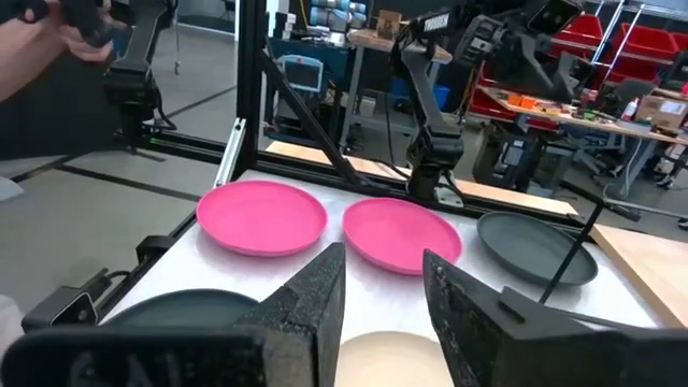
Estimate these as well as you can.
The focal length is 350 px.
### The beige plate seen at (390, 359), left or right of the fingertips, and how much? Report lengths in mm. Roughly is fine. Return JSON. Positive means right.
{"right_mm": 36}

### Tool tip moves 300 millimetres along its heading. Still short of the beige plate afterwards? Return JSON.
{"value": false}

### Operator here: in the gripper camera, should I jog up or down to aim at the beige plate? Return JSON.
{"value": "down"}

